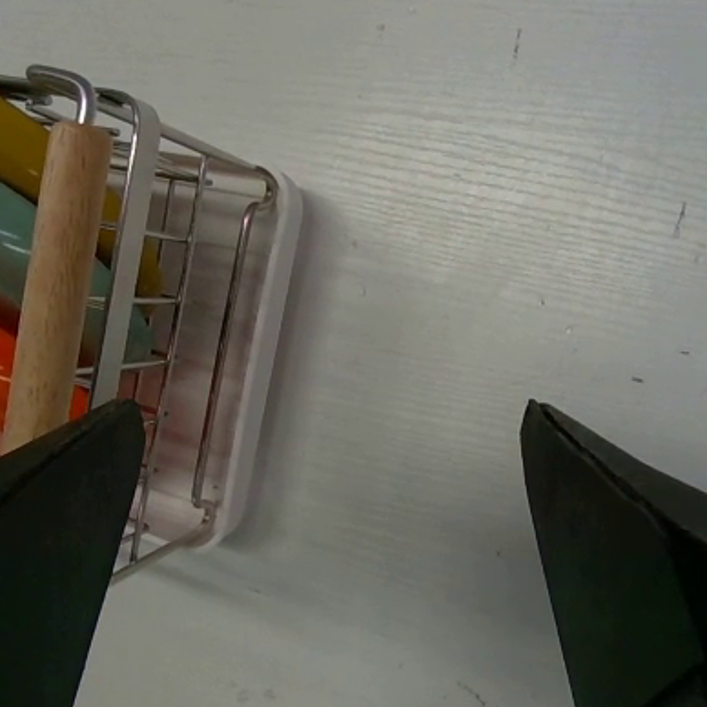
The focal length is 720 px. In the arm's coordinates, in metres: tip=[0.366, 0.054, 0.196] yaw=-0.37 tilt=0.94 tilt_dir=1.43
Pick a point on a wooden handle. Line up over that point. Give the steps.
Wooden handle: at (75, 157)
Where the gripper would land: (466, 379)
Error right in the picture: about -0.066 m
Error up in the picture: about 0.059 m
Picture right, in the arm's axes = (cos(yaw), sin(yaw)) = (cos(-0.37), sin(-0.37)) = (0.932, -0.362)
Picture up, in the arm's axes = (-sin(yaw), cos(yaw)) = (0.362, 0.932)
Move = error right * picture right + error up * picture up = -0.066 * (0.932, -0.362) + 0.059 * (0.362, 0.932) = (-0.040, 0.079) m
Goal = tip + move = (0.366, 0.054) + (-0.040, 0.079) = (0.326, 0.133) m
Distance to move = sqrt((-0.040)^2 + 0.079^2) = 0.089 m
Lined up before moving (within 0.02 m)? 0.089 >= 0.02, so no
